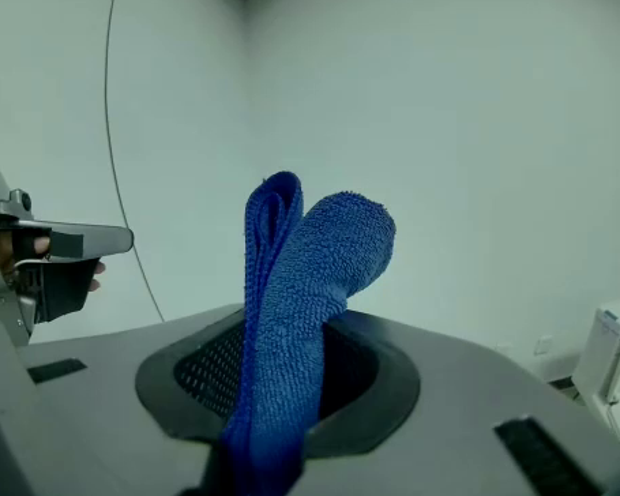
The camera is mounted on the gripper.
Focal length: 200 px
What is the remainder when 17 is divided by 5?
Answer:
The remainder is 2.
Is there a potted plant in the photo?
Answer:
No, there isn't.
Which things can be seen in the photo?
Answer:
A blue cloth, a grey surface with a dark mesh-lined opening, a gripper-like device, part of a hand, a thin cable, pale walls and part of a white object are in view.
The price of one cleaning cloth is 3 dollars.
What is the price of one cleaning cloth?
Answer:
One cleaning cloth costs 3 dollars.
Estimate how far the spot at pixel 255,157 lies from the spot at pixel 237,173 in the physical scene. Give it in inches. A rough figure will do.
Answer:
Approx. 7 in.
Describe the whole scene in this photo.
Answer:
A folded blue cloth stands upright in front of a grey surface that has a dark, mesh-lined opening. A gripper-like device with a hand partly visible on it is at the left, and a thin cable hangs against plain pale walls. Part of a white object shows at the right edge.
